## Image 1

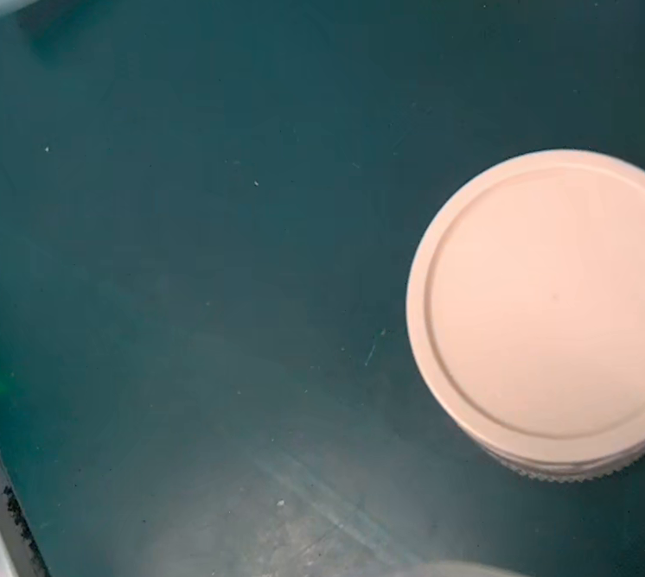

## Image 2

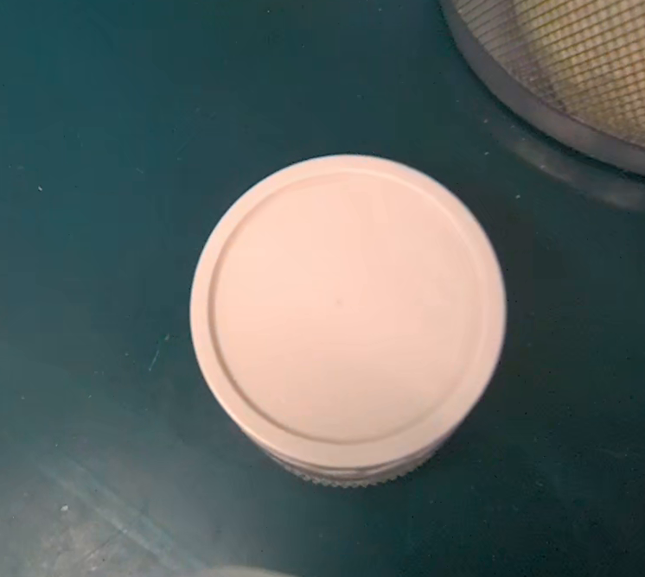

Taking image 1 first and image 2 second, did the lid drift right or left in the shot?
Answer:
left
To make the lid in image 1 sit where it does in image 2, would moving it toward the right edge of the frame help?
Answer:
no
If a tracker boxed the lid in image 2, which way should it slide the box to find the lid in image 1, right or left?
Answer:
right
